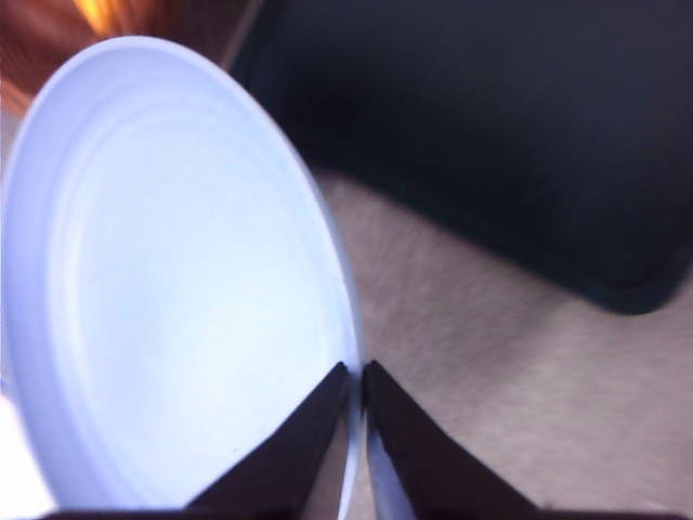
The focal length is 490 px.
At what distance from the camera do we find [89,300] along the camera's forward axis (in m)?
0.20

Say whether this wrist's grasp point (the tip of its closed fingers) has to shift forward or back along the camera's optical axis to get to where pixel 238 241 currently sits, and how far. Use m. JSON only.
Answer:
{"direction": "forward", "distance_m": 0.026}

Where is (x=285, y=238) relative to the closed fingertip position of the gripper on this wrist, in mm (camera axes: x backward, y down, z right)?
(-16, -35, -21)

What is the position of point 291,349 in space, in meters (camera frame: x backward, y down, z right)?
(-0.143, 0.027, -0.019)

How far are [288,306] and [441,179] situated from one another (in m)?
0.15

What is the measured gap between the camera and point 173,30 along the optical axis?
313 millimetres

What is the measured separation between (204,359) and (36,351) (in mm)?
93

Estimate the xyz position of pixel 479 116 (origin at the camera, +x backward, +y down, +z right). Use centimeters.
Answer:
(-25.8, -7.5, 6.5)

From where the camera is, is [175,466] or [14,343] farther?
[14,343]

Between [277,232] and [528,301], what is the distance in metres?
0.16

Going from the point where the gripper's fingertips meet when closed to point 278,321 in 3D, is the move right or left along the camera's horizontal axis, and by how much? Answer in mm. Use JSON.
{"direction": "left", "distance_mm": 24}

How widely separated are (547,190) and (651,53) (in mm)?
81

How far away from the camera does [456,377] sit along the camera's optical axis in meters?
0.26

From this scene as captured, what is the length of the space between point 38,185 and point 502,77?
0.724 ft

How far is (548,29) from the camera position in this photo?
0.822ft

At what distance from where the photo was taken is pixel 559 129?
247 mm

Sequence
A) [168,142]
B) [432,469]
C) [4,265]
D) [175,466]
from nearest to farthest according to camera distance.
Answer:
1. [432,469]
2. [168,142]
3. [175,466]
4. [4,265]

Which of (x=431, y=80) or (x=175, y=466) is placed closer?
(x=175, y=466)

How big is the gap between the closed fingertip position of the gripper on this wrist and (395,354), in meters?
0.14

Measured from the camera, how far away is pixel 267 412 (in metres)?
0.15

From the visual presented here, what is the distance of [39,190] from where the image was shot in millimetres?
192

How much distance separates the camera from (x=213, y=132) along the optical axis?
0.478ft

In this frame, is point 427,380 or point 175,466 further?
point 427,380

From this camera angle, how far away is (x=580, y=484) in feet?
0.78

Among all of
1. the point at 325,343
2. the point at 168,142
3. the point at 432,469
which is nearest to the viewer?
the point at 432,469

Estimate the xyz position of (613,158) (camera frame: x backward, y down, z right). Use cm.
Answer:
(-24.0, -4.9, 12.6)

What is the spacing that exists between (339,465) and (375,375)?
0.068 feet
